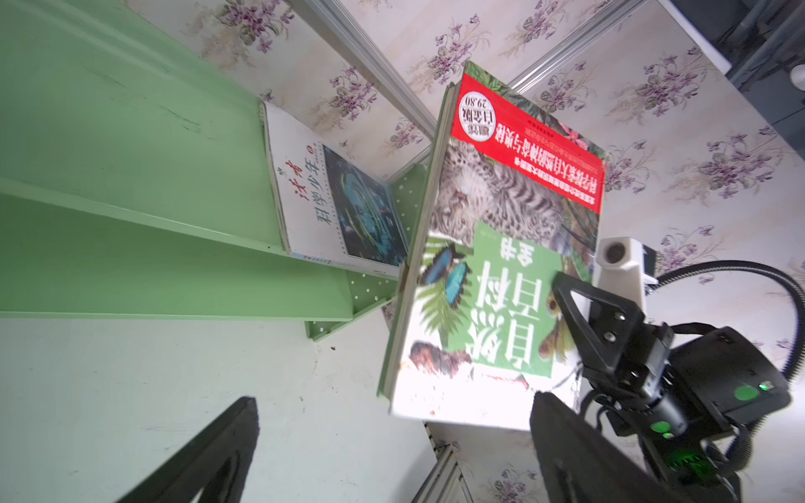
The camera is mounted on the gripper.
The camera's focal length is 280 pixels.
Would a 6 centimetres advance of the TCP along its approach vector fall short of the nature book at pixel [482, 346]?
Yes
Work out how far left or right the nature book at pixel [482, 346] is from the claw. A rough figure will do. Write numbers in words.
Seven centimetres to the right
